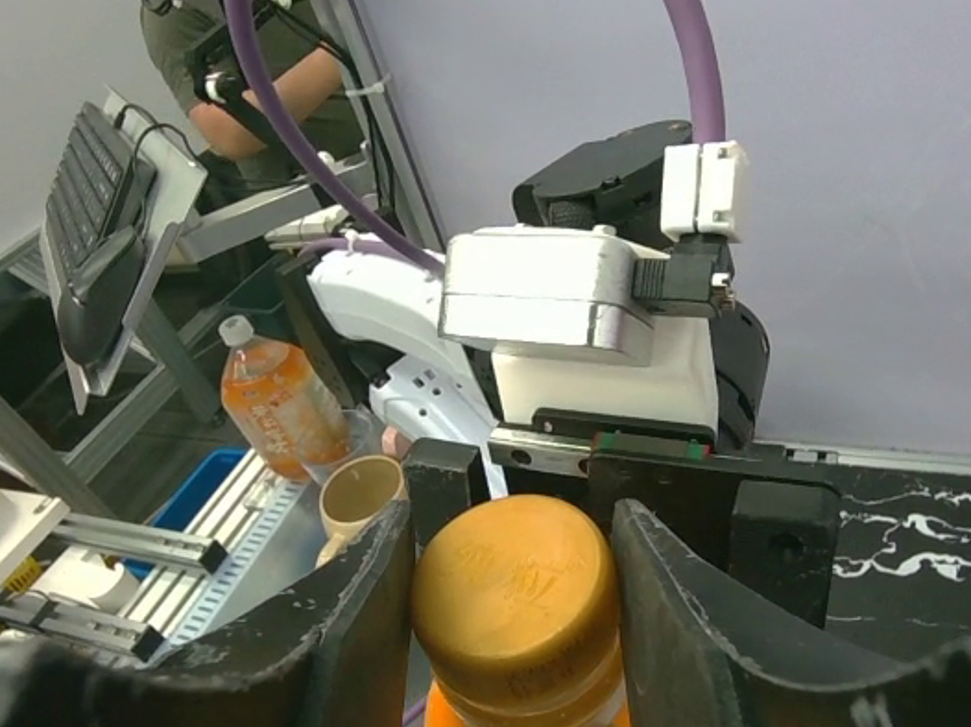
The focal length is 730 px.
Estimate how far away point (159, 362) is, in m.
2.268
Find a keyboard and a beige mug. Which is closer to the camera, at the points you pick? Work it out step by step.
Keyboard: at (98, 192), depth ≈ 57.4 cm
Beige mug: at (368, 482), depth ≈ 69.7 cm
Comparison: 57.4 < 69.7
Closer to the camera: keyboard
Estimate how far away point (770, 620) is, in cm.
8.3
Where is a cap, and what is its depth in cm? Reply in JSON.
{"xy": [515, 580], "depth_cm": 12.7}
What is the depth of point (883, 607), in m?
0.563
